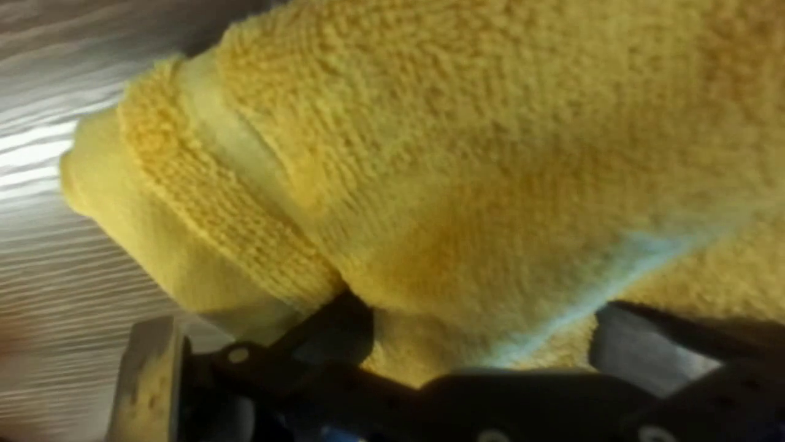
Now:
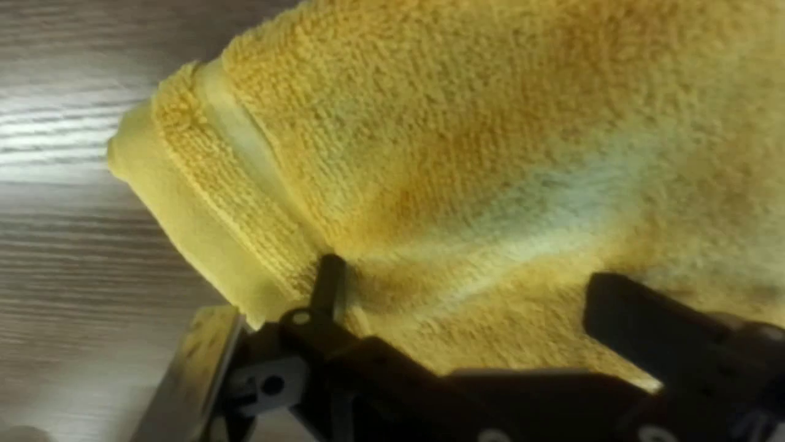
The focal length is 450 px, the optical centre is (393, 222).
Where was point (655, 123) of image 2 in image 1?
out of view
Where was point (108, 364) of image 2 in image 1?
[32, 275]
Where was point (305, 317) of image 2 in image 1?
on the gripper
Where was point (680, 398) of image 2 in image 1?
on the gripper
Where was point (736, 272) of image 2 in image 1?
out of view
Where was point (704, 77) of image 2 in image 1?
out of view
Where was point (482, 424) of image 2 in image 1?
on the gripper
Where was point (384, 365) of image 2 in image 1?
on the gripper
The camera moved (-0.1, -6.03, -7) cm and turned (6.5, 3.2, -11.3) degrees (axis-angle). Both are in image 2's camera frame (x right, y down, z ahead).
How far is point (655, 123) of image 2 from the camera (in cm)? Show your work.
Same point in image 1: out of view, so can't triangulate
Estimated depth ≈ 11.8 cm
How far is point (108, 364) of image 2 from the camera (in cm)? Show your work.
Same point in image 1: (32, 275)
Lens distortion: small
Without the rotation = (32, 275) rotated by (-6.5, -3.2, 11.3) degrees = (-24, 252)
Parallax in x = -24 - 108 = -132 px
Pixels from centre = -24 - 393 = -417 px
Depth = (focal length · move right - pixels from centre · move ahead) / parallax = (450 · (-0.1) - (-417) · (-7)) / (-132) = (-45 - 2919) / (-132) = -2964 / (-132) = 22.5 cm
